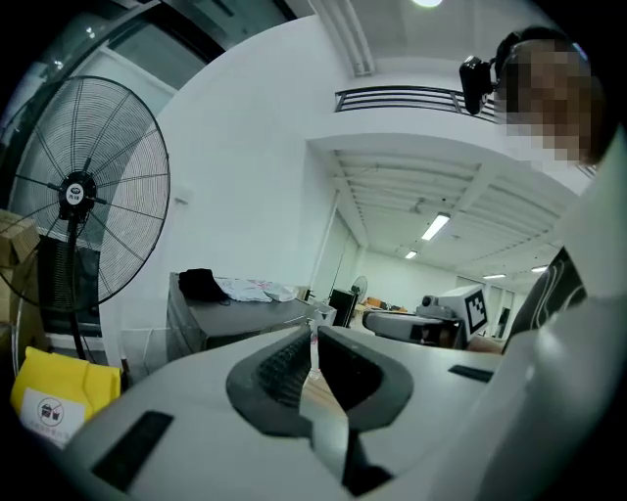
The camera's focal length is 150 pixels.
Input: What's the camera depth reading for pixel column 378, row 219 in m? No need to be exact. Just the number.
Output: 3.6
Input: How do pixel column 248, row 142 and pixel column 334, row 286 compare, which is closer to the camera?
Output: pixel column 248, row 142
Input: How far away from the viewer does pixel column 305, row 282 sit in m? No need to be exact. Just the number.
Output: 2.4
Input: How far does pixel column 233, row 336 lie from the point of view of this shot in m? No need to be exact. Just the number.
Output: 0.3
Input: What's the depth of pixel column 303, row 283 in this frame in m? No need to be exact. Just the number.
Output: 2.3
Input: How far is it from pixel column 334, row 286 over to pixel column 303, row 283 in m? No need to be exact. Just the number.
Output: 2.1
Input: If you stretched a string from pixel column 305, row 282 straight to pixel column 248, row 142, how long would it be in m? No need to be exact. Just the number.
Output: 2.0
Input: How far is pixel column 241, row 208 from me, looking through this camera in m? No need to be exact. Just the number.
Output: 1.1
